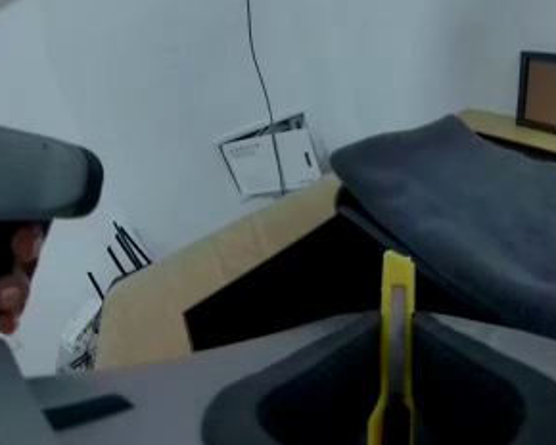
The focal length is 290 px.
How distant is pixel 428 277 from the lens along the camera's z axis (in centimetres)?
12.1

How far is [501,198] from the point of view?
0.118m

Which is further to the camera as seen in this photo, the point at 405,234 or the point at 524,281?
the point at 405,234

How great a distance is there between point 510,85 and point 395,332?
412mm

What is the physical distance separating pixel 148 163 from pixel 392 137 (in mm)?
837

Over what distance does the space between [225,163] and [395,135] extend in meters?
0.798

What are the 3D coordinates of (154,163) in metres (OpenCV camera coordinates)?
(-0.369, -0.160, 0.883)

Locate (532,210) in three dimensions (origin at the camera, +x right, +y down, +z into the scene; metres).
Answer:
(0.118, -0.002, 0.102)

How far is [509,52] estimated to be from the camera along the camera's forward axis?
26.6 cm

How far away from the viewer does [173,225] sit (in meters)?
0.988

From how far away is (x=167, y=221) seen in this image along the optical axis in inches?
38.45

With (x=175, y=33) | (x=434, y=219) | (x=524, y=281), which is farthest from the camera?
(x=175, y=33)

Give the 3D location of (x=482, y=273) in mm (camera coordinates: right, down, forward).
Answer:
(78, 23, 95)

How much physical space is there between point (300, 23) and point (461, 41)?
1.928 ft

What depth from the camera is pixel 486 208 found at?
0.385ft

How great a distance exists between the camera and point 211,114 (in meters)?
0.855

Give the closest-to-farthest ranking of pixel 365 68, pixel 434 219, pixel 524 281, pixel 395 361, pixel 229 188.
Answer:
pixel 524 281
pixel 395 361
pixel 434 219
pixel 365 68
pixel 229 188

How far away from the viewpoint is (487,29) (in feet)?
0.912

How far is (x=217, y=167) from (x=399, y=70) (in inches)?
24.53

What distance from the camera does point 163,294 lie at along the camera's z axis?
1.003 feet

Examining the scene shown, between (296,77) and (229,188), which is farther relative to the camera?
(229,188)

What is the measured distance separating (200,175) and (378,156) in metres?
0.823

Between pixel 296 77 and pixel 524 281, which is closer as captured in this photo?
pixel 524 281
